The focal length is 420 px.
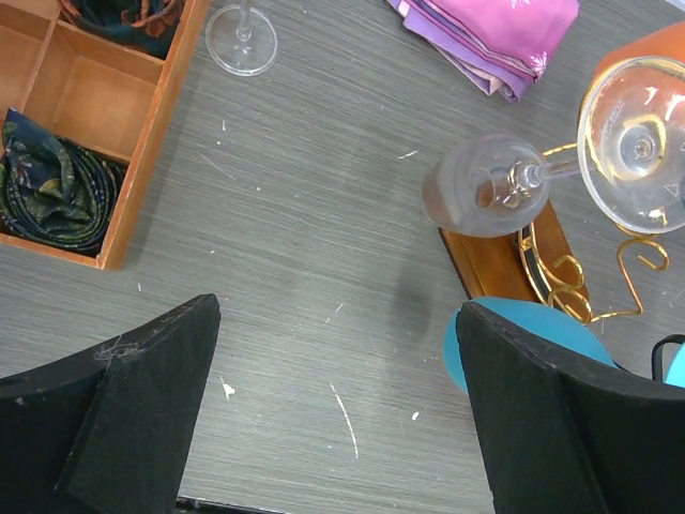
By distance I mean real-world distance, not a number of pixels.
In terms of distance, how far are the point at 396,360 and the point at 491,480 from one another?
0.313 meters

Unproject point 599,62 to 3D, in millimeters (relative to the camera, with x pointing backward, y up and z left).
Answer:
(-506, 239, -313)

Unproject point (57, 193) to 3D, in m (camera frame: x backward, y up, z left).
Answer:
(-0.307, 0.048, 0.211)

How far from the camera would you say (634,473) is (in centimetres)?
6.3

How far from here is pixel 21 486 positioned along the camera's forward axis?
6.2 cm

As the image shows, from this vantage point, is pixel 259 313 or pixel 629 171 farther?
pixel 259 313

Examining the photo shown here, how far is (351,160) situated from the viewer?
42.3cm

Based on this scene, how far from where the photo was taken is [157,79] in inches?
14.30

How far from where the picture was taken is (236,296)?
38.9 cm

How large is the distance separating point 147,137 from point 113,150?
0.192 feet

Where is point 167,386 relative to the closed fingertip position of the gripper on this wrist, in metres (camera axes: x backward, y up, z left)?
(0.044, -0.015, 0.042)

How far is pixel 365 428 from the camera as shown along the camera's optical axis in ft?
1.364

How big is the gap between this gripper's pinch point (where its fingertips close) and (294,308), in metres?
0.259

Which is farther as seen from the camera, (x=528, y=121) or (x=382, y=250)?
(x=528, y=121)

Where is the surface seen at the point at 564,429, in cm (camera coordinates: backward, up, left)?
(-8.0, -3.3, -4.2)

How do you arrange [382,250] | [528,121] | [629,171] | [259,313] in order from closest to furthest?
[629,171], [259,313], [382,250], [528,121]

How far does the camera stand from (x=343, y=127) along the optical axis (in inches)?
16.63

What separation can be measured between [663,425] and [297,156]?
0.384 meters

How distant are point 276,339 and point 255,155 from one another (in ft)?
0.577

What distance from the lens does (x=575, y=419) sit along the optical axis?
0.076 metres

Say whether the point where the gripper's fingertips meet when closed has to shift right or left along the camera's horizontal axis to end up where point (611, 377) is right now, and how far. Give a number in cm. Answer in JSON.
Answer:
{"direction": "right", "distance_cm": 5.5}

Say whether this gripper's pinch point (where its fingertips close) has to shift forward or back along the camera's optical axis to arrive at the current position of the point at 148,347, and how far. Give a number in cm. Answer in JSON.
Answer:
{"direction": "back", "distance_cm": 5.4}

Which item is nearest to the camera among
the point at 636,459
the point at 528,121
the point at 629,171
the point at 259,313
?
the point at 636,459

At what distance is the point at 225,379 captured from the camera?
1.258ft

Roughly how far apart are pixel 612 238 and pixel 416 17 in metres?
0.345

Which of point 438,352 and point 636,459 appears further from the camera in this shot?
point 438,352

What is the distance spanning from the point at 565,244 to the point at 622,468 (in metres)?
0.458
